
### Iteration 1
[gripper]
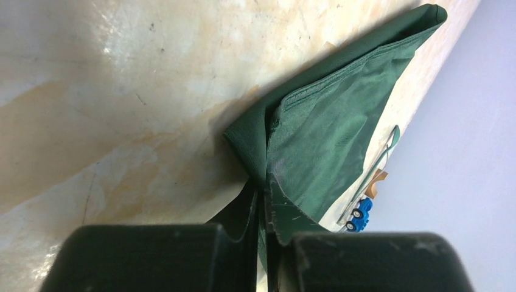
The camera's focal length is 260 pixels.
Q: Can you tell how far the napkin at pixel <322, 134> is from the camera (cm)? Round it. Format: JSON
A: {"answer_cm": 19}
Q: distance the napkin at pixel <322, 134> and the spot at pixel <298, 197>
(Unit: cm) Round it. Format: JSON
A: {"answer_cm": 6}
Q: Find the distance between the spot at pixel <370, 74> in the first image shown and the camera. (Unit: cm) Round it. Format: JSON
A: {"answer_cm": 21}
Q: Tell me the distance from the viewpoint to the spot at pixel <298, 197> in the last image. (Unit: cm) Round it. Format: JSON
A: {"answer_cm": 22}

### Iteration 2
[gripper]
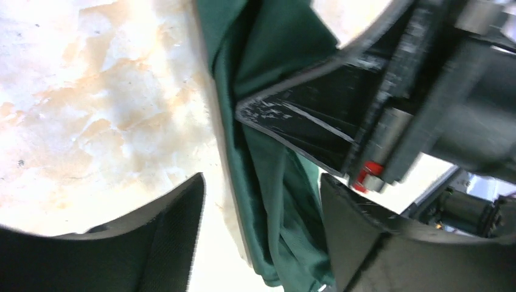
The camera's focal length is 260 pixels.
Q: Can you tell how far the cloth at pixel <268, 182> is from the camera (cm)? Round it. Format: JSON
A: {"answer_cm": 19}
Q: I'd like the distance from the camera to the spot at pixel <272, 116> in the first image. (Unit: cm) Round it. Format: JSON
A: {"answer_cm": 13}

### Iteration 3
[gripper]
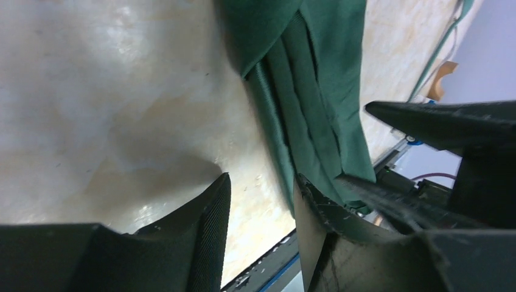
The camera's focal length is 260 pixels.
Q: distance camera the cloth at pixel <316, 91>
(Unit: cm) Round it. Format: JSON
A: {"answer_cm": 15}
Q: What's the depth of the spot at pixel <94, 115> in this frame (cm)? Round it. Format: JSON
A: {"answer_cm": 8}
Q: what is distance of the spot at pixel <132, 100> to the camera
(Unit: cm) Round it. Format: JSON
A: {"answer_cm": 9}
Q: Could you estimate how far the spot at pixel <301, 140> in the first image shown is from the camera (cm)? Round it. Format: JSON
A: {"answer_cm": 17}

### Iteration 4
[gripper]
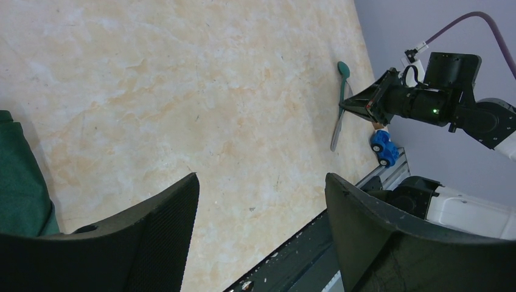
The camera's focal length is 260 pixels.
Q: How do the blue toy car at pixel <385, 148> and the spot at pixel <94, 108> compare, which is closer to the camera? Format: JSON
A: {"answer": "spot at pixel <94, 108>"}

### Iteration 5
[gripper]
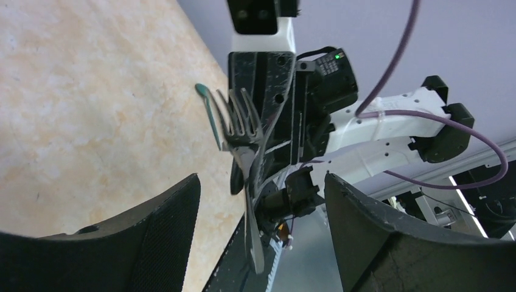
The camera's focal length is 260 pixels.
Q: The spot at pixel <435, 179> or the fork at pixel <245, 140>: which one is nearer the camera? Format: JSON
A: {"answer": "fork at pixel <245, 140>"}
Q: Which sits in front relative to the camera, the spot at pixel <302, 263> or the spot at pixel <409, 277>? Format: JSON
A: {"answer": "spot at pixel <409, 277>"}
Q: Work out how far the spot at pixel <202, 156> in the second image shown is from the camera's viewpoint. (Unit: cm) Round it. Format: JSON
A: {"answer_cm": 18}
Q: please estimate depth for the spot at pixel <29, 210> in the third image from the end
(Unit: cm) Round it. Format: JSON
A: {"answer_cm": 8}

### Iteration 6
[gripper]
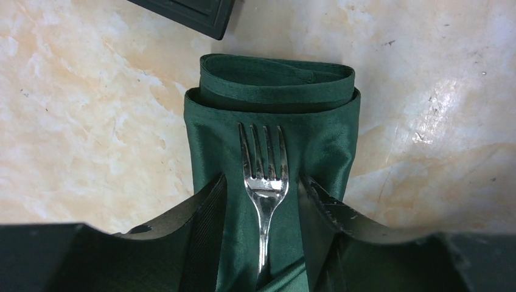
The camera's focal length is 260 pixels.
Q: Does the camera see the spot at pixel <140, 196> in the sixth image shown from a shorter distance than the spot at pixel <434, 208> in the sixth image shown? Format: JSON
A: {"answer": false}
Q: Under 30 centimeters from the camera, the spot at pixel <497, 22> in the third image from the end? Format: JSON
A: {"answer": false}
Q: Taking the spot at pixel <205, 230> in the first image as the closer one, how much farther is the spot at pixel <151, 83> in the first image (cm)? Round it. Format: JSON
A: {"answer_cm": 4}
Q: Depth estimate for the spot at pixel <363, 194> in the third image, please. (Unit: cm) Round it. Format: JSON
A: {"answer_cm": 14}
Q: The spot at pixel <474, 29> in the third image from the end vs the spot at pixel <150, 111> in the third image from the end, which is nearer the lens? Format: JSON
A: {"answer": "spot at pixel <150, 111> in the third image from the end"}
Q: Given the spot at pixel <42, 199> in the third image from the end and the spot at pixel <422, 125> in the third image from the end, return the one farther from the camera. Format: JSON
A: {"answer": "spot at pixel <422, 125> in the third image from the end"}
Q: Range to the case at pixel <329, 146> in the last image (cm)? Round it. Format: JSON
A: {"answer_cm": 13}
